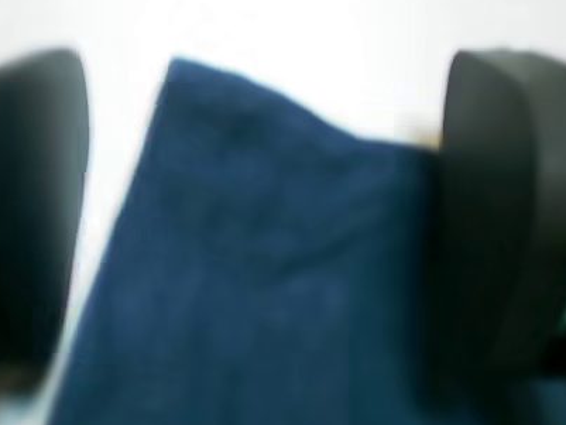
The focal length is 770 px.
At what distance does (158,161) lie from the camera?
4.74 inches

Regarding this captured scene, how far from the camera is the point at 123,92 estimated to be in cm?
12.5

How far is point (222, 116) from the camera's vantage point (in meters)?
0.124

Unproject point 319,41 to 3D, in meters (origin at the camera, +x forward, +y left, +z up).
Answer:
(0.133, -0.006, 0.030)

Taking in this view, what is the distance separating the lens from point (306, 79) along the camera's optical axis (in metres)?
0.130

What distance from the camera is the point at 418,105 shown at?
131mm

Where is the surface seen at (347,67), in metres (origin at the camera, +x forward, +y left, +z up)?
(0.132, -0.011, 0.025)

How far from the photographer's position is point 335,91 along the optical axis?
0.426ft

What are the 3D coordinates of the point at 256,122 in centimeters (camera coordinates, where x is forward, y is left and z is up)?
(12.4, 0.4, 1.5)

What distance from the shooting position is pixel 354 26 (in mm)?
135

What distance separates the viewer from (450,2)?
0.455 feet

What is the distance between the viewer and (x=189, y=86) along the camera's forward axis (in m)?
0.125
